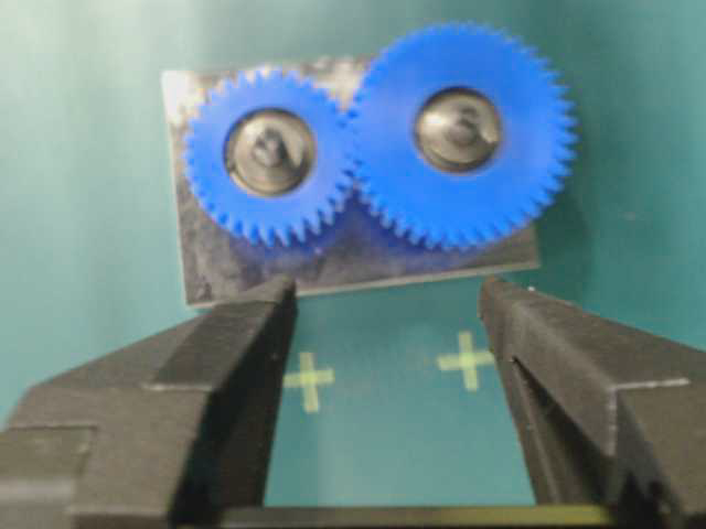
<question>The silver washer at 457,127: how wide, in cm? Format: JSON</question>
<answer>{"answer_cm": 3.2}</answer>
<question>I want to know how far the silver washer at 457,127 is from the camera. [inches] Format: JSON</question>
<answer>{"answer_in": 10.9}</answer>
